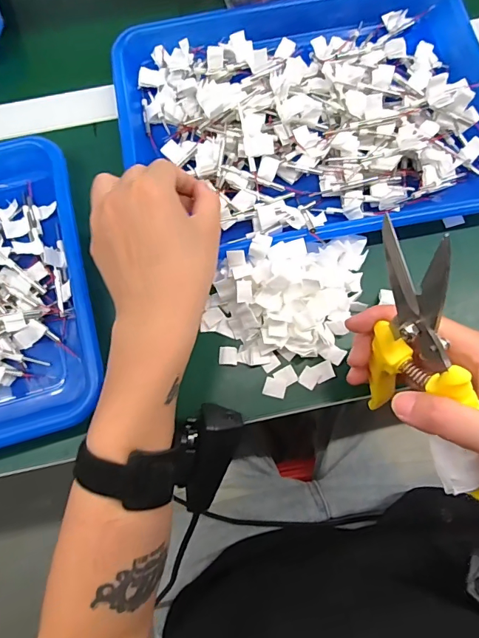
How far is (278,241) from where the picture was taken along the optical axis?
32.4cm

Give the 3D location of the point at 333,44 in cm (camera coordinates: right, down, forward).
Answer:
(9.2, -26.8, 39.2)

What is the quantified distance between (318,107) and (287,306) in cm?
17.1

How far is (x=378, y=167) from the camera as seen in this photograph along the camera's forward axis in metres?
0.34

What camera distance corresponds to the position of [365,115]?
0.34 m

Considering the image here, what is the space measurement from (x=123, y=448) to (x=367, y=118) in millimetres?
313

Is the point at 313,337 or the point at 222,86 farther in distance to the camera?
the point at 222,86

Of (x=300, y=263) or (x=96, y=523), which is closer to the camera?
(x=96, y=523)

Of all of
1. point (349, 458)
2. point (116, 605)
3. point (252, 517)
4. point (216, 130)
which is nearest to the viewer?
point (116, 605)

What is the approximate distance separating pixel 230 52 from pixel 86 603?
432 millimetres

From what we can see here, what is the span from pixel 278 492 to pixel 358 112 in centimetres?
40.2

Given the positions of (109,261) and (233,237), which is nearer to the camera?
(109,261)

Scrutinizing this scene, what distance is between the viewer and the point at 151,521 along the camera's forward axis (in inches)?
10.71

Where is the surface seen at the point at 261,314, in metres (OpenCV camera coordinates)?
(0.017, -0.004, 0.326)

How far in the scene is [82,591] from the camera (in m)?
0.25

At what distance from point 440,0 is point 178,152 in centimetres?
29.5

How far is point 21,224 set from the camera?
1.195ft

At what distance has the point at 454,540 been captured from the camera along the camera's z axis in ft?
1.19

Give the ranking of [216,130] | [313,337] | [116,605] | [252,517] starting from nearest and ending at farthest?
[116,605] < [313,337] < [216,130] < [252,517]

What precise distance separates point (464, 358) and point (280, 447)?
1.719ft

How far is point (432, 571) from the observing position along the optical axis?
317 mm

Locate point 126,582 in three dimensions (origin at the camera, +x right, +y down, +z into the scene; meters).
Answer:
(-0.066, 0.154, 0.258)

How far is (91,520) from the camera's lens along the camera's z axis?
0.26 metres
